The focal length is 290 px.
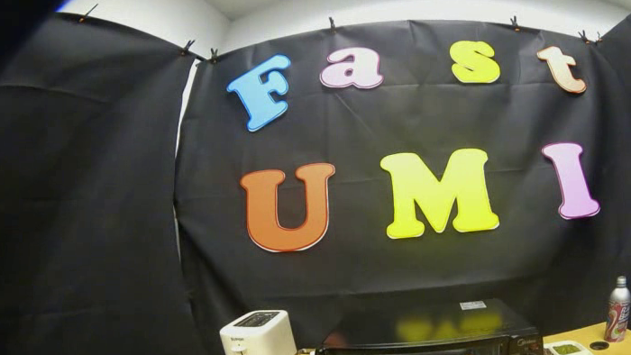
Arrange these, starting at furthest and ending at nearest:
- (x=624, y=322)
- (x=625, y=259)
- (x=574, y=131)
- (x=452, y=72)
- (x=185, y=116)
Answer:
(x=185, y=116) → (x=452, y=72) → (x=574, y=131) → (x=625, y=259) → (x=624, y=322)

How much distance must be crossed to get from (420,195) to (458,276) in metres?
0.282

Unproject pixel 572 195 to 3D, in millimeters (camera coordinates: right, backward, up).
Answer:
(753, -612, -12)

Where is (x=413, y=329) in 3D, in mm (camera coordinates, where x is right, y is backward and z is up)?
(131, -337, -242)

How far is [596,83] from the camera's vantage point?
27.27 inches

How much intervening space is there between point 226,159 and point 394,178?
0.548m

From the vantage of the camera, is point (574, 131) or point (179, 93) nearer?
point (574, 131)

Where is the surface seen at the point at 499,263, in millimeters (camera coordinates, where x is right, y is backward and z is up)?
(488, -621, -248)

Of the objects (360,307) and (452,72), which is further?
(452,72)

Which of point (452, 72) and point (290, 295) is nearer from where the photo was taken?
point (290, 295)

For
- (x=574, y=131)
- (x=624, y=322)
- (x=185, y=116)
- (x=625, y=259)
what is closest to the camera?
(x=624, y=322)

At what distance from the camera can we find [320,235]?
0.795 metres

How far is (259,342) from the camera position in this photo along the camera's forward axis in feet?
1.523

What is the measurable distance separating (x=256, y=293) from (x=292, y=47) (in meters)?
1.009

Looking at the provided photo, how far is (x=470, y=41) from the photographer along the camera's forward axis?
0.936m

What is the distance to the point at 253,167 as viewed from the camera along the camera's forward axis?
3.014 feet

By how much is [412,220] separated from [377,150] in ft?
0.864

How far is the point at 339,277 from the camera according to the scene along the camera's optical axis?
0.731 metres

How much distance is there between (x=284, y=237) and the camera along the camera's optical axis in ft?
2.672

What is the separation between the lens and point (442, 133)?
0.837 m

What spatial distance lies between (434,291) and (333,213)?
0.371 meters

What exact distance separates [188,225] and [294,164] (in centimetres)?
41.5

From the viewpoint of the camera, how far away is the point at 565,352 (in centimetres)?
29.8
